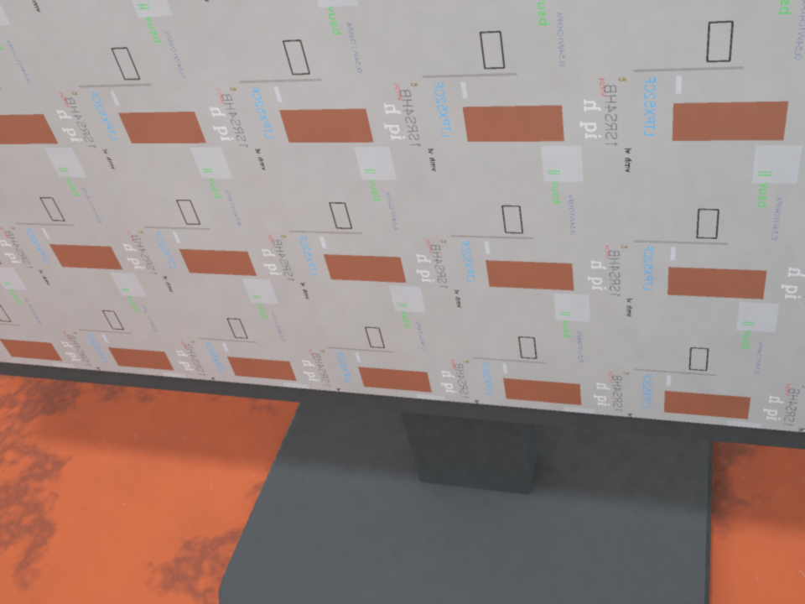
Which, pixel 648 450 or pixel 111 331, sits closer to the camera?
pixel 111 331

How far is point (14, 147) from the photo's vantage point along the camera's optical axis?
0.339 meters

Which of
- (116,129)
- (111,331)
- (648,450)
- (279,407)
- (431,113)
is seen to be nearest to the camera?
(431,113)

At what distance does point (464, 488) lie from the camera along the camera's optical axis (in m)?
0.436

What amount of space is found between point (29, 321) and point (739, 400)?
31.3 cm

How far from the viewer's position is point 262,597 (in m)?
0.411

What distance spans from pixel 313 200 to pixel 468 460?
163 millimetres

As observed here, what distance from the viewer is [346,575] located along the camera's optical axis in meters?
0.412

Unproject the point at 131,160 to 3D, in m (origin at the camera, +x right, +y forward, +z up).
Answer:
(-0.100, 0.328, 0.052)

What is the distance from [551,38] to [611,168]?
0.047m

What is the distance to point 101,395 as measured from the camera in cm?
54.5

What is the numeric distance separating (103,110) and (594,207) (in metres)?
0.174

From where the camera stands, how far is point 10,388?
56.5 cm

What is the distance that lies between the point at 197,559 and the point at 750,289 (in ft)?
0.972

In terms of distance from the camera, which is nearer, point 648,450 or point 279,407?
point 648,450

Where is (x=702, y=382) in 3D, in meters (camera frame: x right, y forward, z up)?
(0.111, 0.330, -0.030)

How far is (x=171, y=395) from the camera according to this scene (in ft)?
1.753

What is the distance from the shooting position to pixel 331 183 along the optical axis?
310mm

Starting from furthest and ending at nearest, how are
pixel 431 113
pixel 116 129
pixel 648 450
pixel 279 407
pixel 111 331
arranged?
pixel 279 407 → pixel 648 450 → pixel 111 331 → pixel 116 129 → pixel 431 113

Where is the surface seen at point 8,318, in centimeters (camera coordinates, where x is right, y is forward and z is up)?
(-18.6, 42.0, -0.8)

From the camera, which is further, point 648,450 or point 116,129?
point 648,450

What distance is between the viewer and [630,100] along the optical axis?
0.848 feet

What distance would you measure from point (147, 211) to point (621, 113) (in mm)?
184
